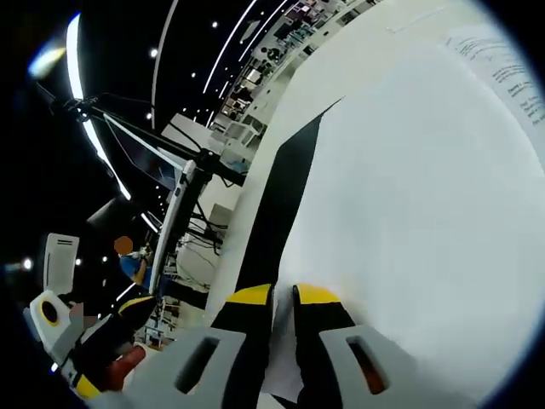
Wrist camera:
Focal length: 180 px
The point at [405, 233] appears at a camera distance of 7.1 centimetres.
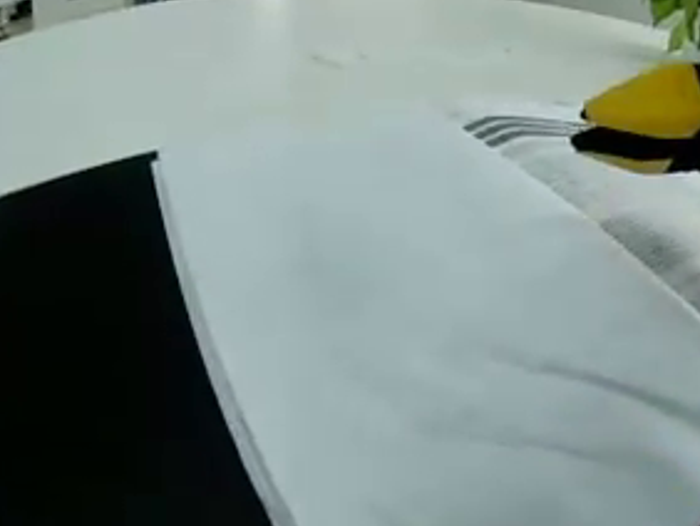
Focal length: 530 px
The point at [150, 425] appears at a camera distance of 15.0 centimetres.
